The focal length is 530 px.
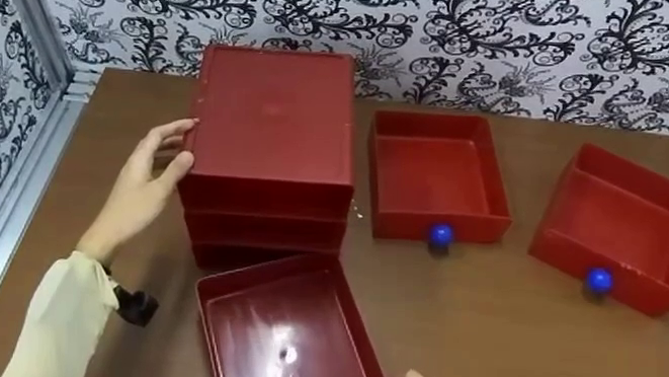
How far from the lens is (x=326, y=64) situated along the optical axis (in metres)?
0.645

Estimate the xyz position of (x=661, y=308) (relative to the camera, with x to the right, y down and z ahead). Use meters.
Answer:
(0.416, 0.153, 0.706)

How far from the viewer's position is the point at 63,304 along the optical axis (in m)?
0.419

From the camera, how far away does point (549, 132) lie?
3.036 feet

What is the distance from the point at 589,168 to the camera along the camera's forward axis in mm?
822

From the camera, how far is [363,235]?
2.541 feet

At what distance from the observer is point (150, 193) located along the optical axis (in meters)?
0.485

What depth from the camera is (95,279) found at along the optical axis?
0.441m

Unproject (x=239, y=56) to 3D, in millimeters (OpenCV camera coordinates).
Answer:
(-117, -161, 640)

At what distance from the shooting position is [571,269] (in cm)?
75.2

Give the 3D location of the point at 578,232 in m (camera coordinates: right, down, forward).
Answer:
(0.338, 0.061, 0.763)

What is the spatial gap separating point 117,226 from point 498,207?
0.573 m

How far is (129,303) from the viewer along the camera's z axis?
0.470 meters
